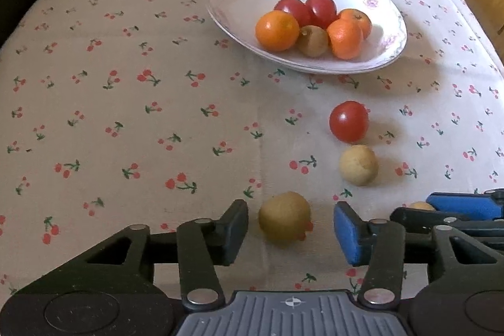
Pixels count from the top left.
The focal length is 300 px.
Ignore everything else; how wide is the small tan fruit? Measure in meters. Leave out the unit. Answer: 0.028
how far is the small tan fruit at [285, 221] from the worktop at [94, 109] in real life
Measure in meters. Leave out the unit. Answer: 0.157
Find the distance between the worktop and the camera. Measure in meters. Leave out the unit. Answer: 0.182
